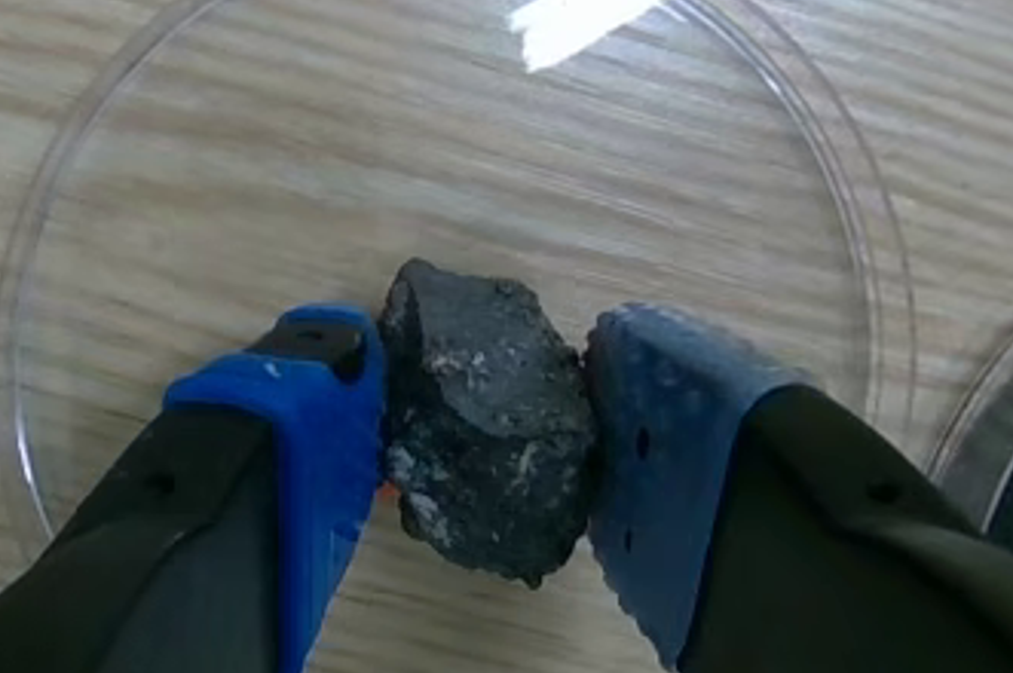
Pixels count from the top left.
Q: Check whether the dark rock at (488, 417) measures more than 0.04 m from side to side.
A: No
